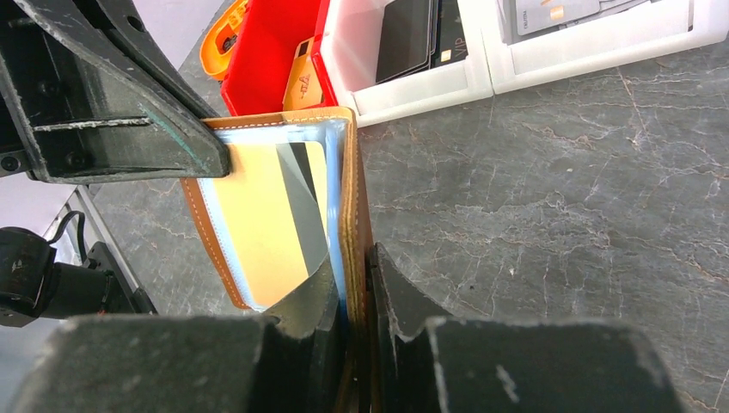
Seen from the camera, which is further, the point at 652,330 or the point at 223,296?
the point at 223,296

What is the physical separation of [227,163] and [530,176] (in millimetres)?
195

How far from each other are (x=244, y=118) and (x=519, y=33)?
0.782 feet

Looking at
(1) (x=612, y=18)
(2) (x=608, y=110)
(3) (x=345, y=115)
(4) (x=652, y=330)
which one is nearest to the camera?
(3) (x=345, y=115)

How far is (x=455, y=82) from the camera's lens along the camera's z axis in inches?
10.34

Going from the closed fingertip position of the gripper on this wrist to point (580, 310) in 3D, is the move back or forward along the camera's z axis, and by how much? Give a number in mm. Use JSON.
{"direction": "forward", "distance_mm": 57}

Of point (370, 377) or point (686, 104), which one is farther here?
point (686, 104)

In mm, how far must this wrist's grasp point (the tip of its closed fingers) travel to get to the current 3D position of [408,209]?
146

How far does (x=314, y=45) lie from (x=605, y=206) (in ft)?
0.781

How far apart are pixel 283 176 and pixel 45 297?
41.2 centimetres

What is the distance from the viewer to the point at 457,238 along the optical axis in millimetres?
260

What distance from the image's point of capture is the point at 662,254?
0.646 ft

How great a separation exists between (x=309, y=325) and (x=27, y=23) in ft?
0.546

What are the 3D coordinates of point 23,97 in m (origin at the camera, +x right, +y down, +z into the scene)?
(-0.132, -0.043, 0.144)

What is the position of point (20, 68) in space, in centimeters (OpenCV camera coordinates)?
(-13.2, -5.3, 14.2)

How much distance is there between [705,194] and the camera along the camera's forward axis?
0.646ft

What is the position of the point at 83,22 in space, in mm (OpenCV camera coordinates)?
(-108, -72, 143)

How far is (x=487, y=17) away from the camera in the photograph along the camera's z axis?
0.233m

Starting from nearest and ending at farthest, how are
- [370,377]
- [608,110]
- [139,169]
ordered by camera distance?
[370,377] → [139,169] → [608,110]

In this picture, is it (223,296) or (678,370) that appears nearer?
(678,370)

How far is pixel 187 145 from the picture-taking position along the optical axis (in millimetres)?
146

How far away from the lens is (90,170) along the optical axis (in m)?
0.164

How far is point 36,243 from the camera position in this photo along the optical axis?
391 mm

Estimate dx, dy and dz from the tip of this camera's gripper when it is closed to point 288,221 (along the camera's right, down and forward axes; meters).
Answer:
(-0.029, -0.011, 0.006)

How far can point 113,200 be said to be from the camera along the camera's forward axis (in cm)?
56.9

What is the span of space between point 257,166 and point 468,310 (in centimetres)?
16.5

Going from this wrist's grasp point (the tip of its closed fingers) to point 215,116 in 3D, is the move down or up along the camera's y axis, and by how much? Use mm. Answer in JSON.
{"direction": "up", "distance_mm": 55}
